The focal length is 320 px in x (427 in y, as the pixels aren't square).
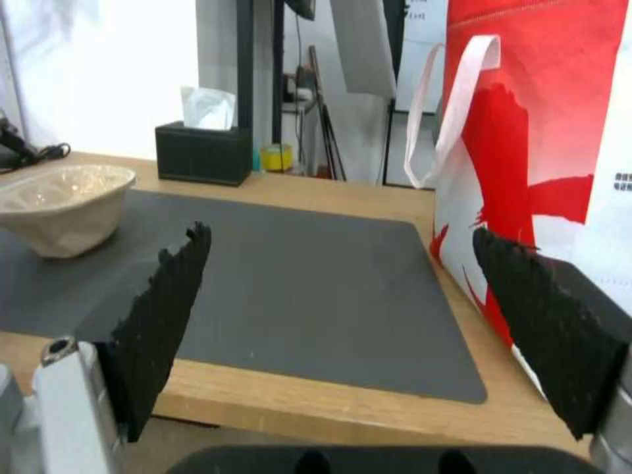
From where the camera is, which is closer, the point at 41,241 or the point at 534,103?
the point at 534,103

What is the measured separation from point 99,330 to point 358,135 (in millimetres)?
2948

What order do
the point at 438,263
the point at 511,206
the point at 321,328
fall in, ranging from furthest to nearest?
the point at 438,263 > the point at 321,328 > the point at 511,206

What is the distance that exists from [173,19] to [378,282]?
75.2cm

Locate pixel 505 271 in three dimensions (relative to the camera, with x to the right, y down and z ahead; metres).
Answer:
(0.061, 0.008, 0.101)

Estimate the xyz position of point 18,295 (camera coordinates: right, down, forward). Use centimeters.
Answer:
(-35.7, 5.0, 37.0)

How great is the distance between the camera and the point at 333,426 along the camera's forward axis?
10.63 inches

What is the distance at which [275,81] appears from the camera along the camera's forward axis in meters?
1.39

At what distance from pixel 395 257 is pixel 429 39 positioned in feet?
8.04

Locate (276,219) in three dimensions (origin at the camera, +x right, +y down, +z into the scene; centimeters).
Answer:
(-7.8, -2.8, 60.2)

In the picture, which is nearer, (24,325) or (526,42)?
(526,42)

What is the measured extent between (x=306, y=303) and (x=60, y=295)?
0.976ft

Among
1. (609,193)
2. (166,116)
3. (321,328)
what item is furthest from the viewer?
(166,116)

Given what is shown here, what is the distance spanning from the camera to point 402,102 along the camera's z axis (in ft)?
8.63

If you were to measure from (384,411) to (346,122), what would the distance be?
9.057 ft

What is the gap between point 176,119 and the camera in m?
0.87

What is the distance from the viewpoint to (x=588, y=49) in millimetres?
246

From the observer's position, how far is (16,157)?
733 millimetres

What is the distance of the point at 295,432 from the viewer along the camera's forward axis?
0.28 meters

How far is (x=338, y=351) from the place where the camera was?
0.33m

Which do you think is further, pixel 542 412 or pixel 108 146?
pixel 108 146

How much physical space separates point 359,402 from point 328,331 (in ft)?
0.27

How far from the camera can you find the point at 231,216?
59.2cm
